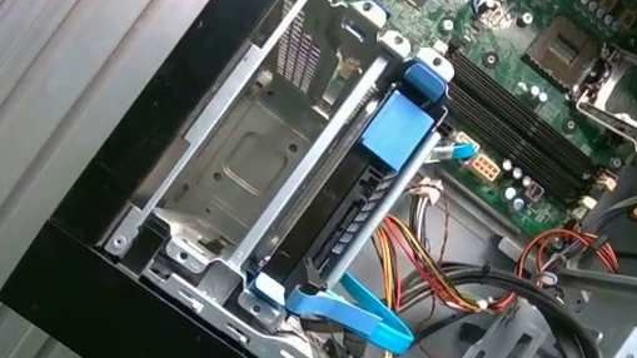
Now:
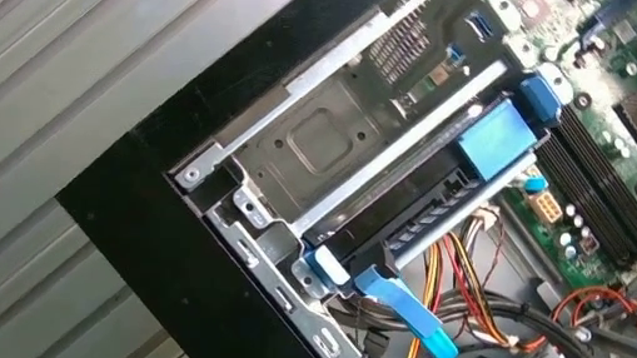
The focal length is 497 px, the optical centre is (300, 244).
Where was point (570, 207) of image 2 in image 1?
[506, 162]
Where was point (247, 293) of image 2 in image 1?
[198, 337]
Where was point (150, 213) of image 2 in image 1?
[89, 288]
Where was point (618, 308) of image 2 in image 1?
[579, 244]
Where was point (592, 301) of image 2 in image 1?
[552, 243]
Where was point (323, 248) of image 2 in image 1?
[262, 275]
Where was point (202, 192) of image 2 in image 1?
[133, 255]
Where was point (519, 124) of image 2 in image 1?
[414, 110]
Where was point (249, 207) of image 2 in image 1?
[183, 255]
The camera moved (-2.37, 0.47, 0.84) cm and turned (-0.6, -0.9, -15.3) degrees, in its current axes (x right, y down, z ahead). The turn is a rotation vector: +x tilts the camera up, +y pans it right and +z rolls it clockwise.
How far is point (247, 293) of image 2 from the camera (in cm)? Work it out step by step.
Match in image 1: (198, 337)
Lens distortion: small
Without the rotation = (198, 337) rotated by (0.6, 0.9, 15.3) degrees = (186, 302)
Parallax in x = 186 - 247 = -61 px
Pixels from centre = 186 - 300 = -114 px
Depth = (focal length · move right - pixels from centre · move ahead) / parallax = (497 · (-2.37) - (-114) · 0.84) / (-61) = (-1177.89 - (-95.76)) / (-61) = -1082.13 / (-61) = 17.7 cm
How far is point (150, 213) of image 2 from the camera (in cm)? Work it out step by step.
Match in image 1: (89, 288)
Lens distortion: small
Without the rotation = (89, 288) rotated by (0.6, 0.9, 15.3) degrees = (95, 227)
Parallax in x = 95 - 150 = -55 px
Pixels from centre = 95 - 300 = -205 px
Depth = (focal length · move right - pixels from centre · move ahead) / parallax = (497 · (-2.37) - (-205) · 0.84) / (-55) = (-1177.89 - (-172.2)) / (-55) = -1005.69 / (-55) = 18.3 cm
